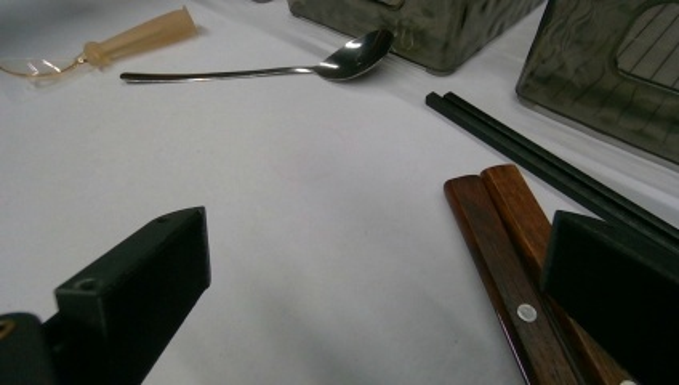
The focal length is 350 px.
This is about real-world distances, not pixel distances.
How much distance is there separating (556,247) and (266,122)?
0.509 ft

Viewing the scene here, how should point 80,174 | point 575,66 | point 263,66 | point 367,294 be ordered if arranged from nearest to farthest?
point 367,294
point 575,66
point 80,174
point 263,66

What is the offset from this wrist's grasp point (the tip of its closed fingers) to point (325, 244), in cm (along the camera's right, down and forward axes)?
(-1.4, 1.5, 3.1)

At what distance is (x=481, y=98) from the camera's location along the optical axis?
0.19 meters

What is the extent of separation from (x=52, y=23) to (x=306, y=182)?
0.31m

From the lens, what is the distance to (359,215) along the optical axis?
0.15 meters

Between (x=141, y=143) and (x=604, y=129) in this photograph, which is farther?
(x=141, y=143)

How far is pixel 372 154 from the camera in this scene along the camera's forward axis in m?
0.17

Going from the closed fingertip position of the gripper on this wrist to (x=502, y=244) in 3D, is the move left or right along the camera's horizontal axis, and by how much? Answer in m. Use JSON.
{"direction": "right", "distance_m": 0.051}

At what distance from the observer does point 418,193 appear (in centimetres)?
15.5

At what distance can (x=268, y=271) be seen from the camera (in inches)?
5.44

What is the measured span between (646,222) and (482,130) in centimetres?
7.4

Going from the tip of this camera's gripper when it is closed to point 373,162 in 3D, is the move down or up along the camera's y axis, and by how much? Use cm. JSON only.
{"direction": "up", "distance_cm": 2.1}

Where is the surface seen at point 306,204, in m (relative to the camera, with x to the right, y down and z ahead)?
(-0.015, 0.005, 0.157)

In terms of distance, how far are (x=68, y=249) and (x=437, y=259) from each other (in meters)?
0.16

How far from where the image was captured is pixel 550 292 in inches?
3.31

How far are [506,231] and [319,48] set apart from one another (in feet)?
0.56

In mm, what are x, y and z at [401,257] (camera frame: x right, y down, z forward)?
(24, 25, 137)

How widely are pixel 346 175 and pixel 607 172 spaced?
0.387 ft

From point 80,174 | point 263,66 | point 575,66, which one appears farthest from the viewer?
point 263,66

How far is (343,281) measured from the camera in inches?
5.23

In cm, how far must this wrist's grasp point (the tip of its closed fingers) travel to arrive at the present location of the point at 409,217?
4.1

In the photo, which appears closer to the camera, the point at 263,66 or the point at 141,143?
the point at 141,143

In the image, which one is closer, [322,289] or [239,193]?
[322,289]

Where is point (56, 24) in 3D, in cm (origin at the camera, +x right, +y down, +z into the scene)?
(-24.9, -14.8, 30.5)

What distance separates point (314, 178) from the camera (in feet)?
0.55

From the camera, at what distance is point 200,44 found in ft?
0.85
